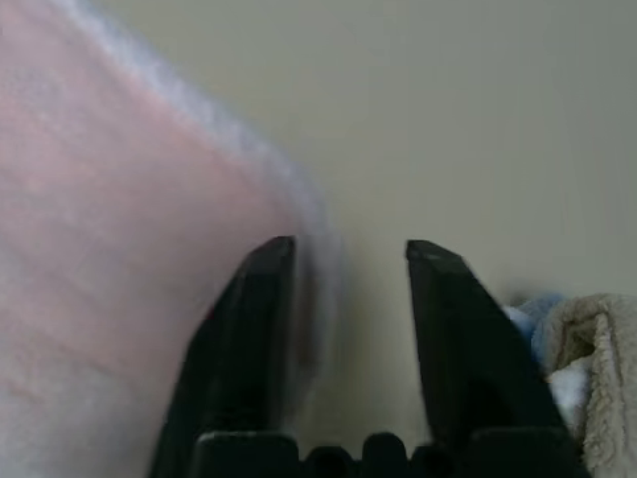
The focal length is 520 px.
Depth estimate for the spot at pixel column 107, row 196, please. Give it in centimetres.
about 14.2 centimetres
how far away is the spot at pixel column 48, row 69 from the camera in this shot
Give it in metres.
about 0.139 metres
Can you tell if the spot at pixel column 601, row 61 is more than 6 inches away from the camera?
yes
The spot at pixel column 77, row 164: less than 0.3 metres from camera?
yes
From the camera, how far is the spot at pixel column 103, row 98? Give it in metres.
about 0.146 metres
